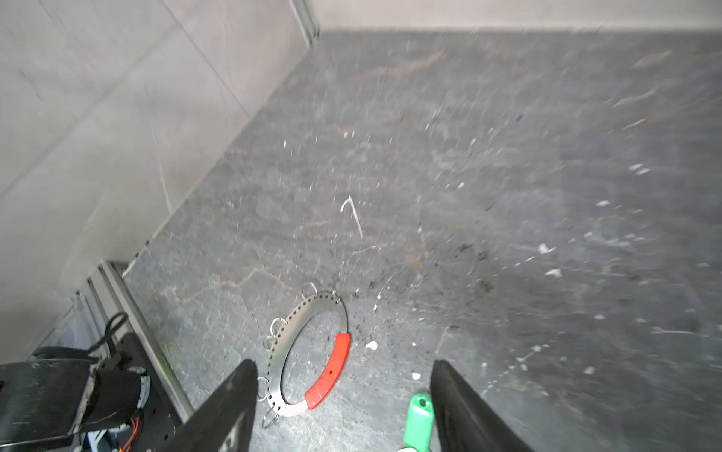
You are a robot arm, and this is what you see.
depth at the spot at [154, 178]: 55.7 cm
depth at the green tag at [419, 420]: 23.2 cm
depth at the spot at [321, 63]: 58.5 cm
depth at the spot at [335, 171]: 41.7 cm
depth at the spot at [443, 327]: 26.6 cm
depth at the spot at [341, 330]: 30.0 cm
